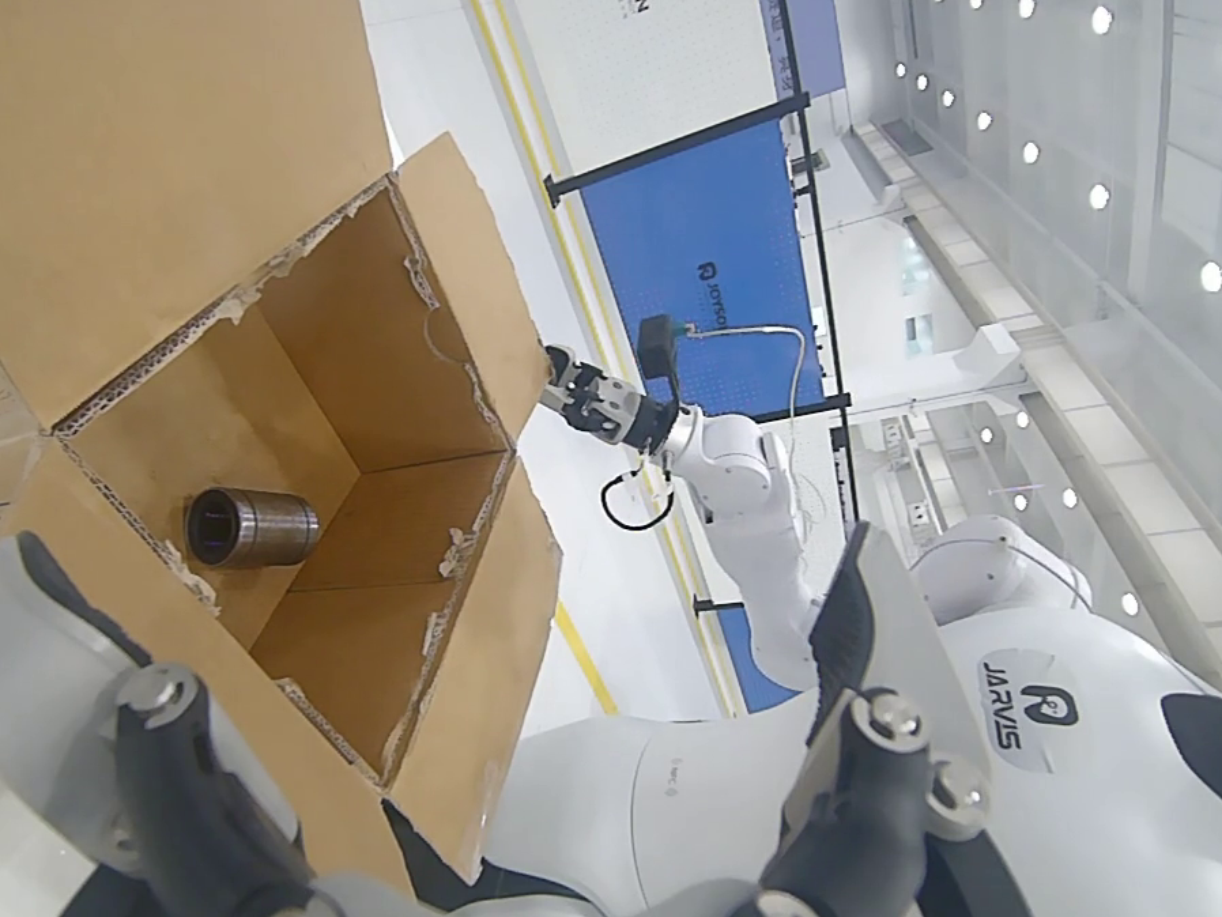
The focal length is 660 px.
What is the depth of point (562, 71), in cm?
270.6
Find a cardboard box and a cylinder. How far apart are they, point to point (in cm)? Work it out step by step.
Cardboard box: at (138, 158), depth ≈ 21.6 cm
Cylinder: at (229, 527), depth ≈ 41.5 cm
Difference across the image ≈ 14.6 cm
Depth difference = 41.5 - 21.6 = 19.9 cm
Total distance = √(difference across the image² + depth difference²) = √(14.6² + 19.9²) = 24.7 cm
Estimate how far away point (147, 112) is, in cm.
21.7
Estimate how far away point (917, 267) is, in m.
6.29
